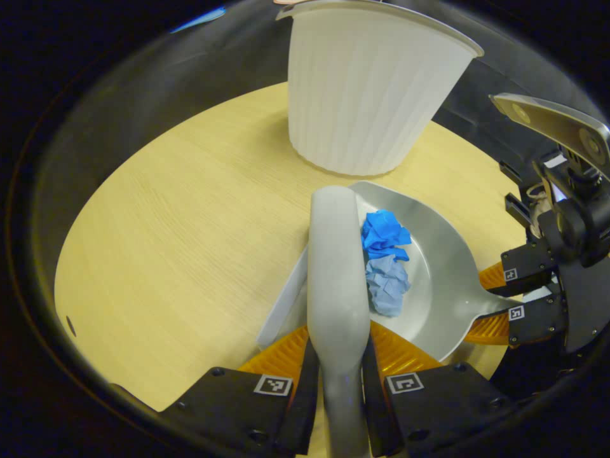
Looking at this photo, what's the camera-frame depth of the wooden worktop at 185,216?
About 0.252 m
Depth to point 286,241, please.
About 0.238 m
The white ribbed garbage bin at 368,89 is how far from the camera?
About 0.144 m
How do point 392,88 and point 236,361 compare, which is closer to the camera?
Point 392,88
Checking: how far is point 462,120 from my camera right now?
About 0.585 m
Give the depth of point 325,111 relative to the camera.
About 0.195 m
